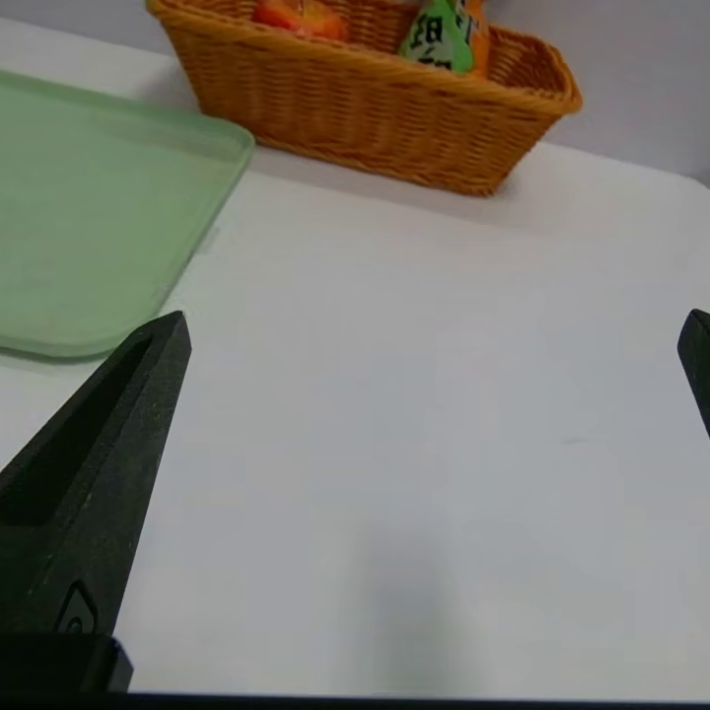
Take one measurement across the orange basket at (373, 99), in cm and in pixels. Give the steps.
Actual size ≈ 25.3 cm
Edges: (167, 34), (550, 126)
Size in the image = √((550 - 167)² + (126 - 34)²) = 394 px
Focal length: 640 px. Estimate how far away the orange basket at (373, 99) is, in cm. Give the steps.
Distance = focal length · actual size / size in the image = 640 · 25.3 / 394 = 41.1 cm
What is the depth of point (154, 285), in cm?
31.0
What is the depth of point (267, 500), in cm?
22.8
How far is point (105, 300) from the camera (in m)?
0.29
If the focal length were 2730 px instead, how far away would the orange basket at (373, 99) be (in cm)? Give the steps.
Distance = focal length · actual size / size in the image = 2730 · 25.3 / 394 = 175.3 cm
